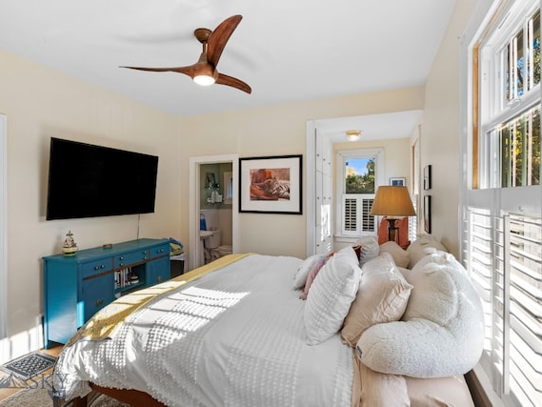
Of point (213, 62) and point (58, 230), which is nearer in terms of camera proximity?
point (213, 62)

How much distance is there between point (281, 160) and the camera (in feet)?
13.3

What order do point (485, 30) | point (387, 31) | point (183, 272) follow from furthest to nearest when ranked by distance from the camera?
point (183, 272) > point (387, 31) > point (485, 30)

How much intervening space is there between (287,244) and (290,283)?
5.72ft

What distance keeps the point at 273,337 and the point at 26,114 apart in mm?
2943

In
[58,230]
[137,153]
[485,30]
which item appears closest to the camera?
[485,30]

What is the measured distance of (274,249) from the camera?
415 cm

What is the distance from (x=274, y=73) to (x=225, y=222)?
3779mm

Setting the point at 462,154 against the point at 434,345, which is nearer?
the point at 434,345

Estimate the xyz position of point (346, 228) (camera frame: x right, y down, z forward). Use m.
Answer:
(1.43, 0.47, 5.78)

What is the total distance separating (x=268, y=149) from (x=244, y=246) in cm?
143

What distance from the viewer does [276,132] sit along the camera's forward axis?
13.5 feet

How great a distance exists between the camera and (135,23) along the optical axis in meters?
2.13

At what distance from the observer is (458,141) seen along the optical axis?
1.83 metres

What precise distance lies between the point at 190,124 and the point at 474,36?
3794mm

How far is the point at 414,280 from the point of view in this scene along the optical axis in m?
1.53

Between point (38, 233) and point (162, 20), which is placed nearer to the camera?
point (162, 20)

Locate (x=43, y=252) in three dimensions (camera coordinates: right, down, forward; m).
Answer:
(-2.21, 0.47, 2.79)

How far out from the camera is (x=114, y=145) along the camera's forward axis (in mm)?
3519

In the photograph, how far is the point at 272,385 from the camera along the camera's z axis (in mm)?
1265

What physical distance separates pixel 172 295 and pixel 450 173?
6.78 feet

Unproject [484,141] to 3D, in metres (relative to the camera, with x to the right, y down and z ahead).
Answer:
(1.09, -0.32, 1.58)

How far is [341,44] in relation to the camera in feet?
8.32
